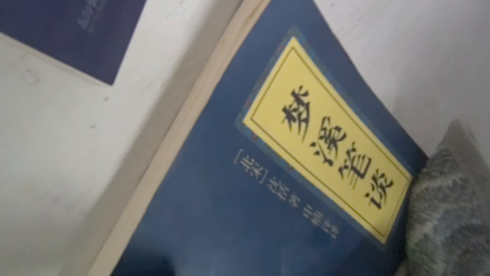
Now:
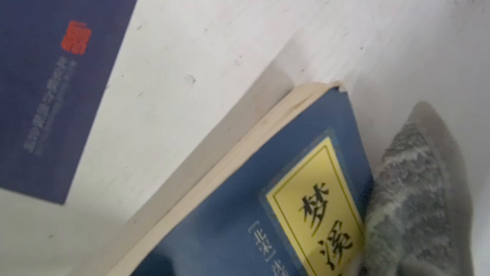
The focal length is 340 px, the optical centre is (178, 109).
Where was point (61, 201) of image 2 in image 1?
[110, 82]
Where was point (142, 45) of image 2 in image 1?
out of view
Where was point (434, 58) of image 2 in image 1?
[455, 14]
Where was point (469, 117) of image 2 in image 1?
[483, 78]
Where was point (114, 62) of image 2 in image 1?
out of view
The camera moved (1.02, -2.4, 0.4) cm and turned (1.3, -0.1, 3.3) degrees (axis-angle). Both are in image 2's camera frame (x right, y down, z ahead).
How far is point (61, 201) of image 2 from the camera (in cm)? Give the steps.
Same point in image 1: (110, 82)
Lens distortion: small, but non-square pixels can throw off triangulation
Estimated depth ≈ 8.4 cm
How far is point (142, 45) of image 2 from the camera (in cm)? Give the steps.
Same point in image 1: out of view, so can't triangulate
Estimated depth ≈ 9.3 cm
